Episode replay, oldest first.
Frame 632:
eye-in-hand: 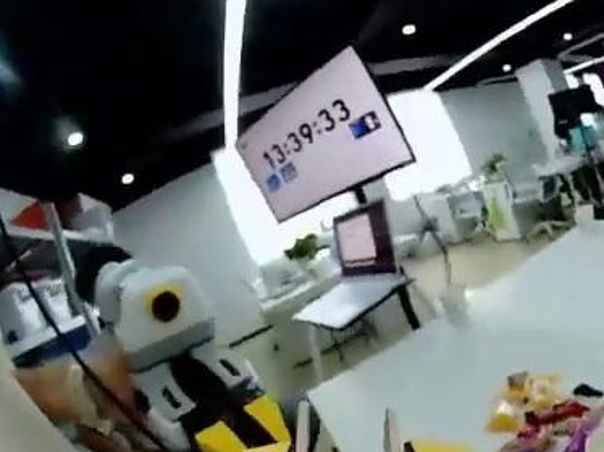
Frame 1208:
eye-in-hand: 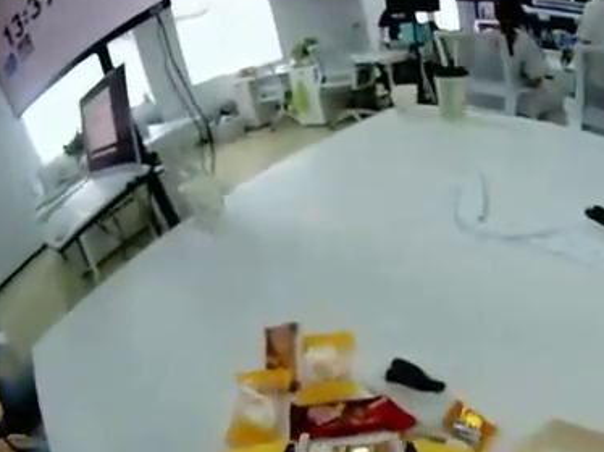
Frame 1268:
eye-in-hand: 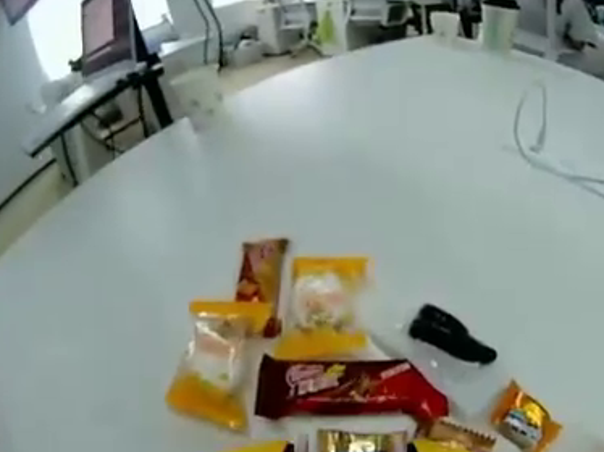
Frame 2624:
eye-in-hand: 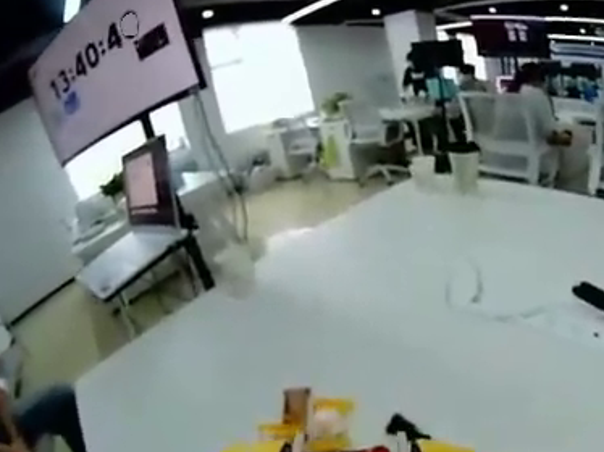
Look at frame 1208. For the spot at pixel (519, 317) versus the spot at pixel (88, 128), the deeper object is the spot at pixel (88, 128).
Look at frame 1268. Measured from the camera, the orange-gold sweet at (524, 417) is 0.4 ft away.
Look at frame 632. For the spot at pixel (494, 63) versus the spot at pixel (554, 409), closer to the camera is the spot at pixel (554, 409).
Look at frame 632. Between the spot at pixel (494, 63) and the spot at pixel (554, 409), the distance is 20.0 ft.
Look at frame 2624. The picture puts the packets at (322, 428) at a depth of 1.0 ft.
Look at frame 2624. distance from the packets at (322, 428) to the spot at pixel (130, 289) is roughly 9.2 ft
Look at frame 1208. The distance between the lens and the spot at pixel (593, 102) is 3.3 ft.
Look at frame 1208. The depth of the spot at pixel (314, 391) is 0.8 ft.
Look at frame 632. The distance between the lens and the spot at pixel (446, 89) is 17.3 ft.
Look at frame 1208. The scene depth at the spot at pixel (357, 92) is 11.9 ft.
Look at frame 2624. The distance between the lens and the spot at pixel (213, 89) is 15.1 ft.
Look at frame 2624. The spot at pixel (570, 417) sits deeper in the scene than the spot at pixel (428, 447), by 0.5 ft.
